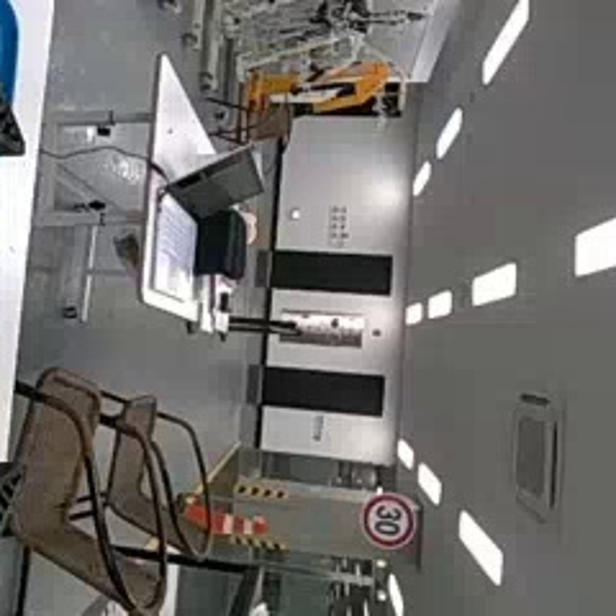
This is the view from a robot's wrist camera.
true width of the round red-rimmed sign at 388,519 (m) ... 0.46
